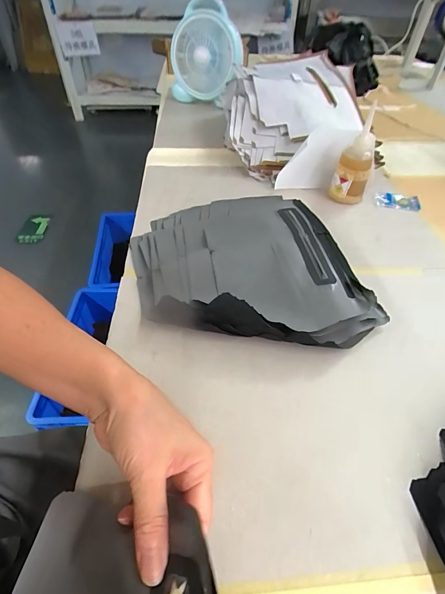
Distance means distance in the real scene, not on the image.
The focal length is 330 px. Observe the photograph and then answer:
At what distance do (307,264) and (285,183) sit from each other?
31.9cm

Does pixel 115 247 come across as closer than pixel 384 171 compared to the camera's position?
No

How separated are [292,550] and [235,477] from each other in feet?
0.223

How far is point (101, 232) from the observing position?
147.8cm

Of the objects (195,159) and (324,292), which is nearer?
(324,292)

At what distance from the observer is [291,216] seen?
0.500m

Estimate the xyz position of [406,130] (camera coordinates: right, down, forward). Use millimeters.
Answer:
(485, -439, 861)

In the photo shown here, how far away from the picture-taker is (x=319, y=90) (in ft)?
2.254

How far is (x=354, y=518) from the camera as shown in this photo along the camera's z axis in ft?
0.892

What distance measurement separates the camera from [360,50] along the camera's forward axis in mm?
1094

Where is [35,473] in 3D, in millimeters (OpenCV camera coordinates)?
(-222, 208, 386)

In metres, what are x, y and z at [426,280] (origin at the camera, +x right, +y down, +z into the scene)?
(0.313, -0.025, 0.499)

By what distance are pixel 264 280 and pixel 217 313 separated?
88mm

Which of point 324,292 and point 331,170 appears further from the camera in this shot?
point 331,170

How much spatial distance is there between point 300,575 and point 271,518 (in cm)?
4.0

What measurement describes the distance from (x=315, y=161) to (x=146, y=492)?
1.955 ft

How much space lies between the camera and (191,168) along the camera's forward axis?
2.429 ft

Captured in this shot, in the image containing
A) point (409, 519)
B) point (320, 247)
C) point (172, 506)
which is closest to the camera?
point (172, 506)

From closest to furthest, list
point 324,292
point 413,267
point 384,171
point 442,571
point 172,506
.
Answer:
point 172,506 < point 442,571 < point 324,292 < point 413,267 < point 384,171

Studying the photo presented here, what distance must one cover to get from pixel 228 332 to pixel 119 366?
0.526ft

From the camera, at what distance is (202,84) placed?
38.15 inches

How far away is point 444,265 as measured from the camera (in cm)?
51.4

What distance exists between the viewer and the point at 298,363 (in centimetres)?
37.6
